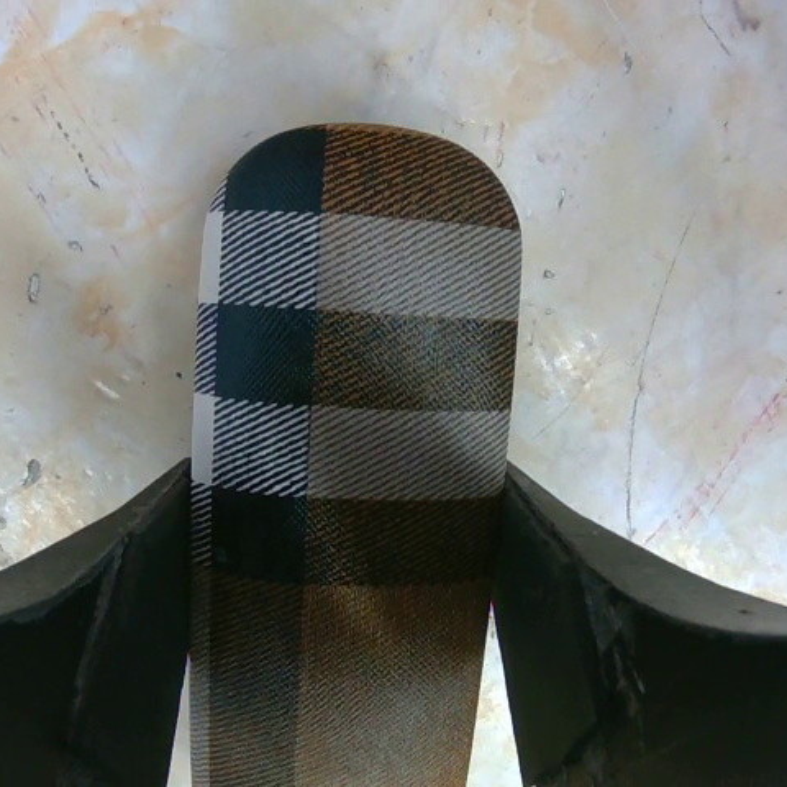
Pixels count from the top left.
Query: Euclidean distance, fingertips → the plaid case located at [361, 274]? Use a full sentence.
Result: The Euclidean distance from the gripper fingertips to the plaid case located at [361, 274] is 55 millimetres.
